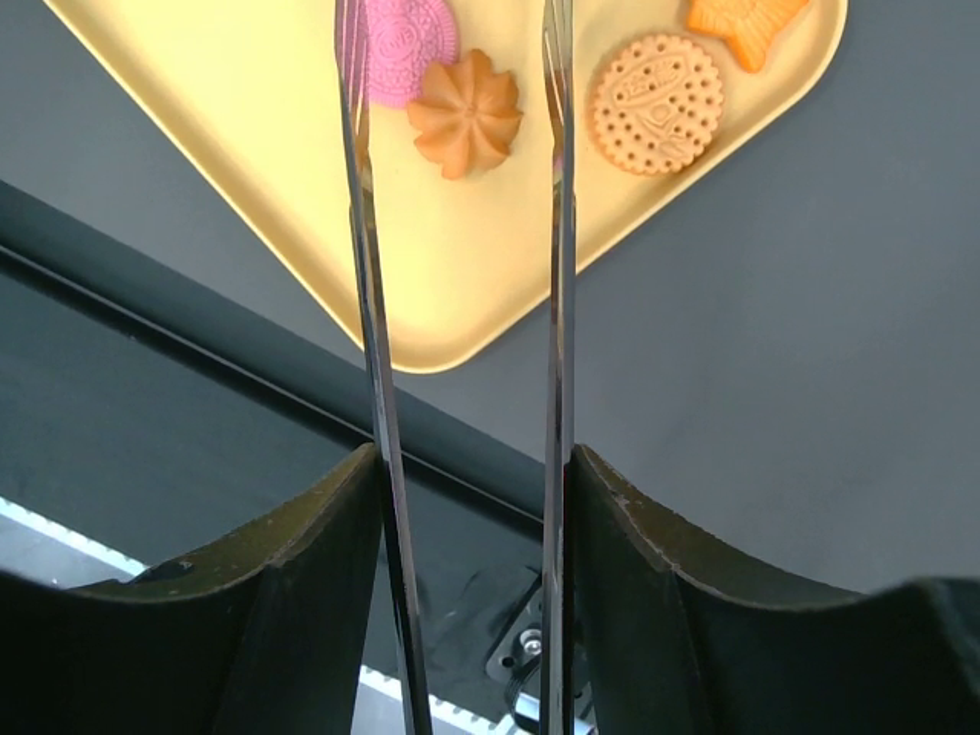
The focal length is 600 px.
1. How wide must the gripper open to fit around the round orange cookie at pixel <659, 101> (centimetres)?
4.7 centimetres or so.
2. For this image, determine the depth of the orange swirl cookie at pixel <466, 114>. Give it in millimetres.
The depth is 218 millimetres.
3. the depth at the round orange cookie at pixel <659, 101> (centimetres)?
Roughly 21.3 centimetres from the viewpoint.
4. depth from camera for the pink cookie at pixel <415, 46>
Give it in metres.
Somewhere near 0.219 metres.
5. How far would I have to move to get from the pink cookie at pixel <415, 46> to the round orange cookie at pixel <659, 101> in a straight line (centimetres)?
Just about 9.1 centimetres.
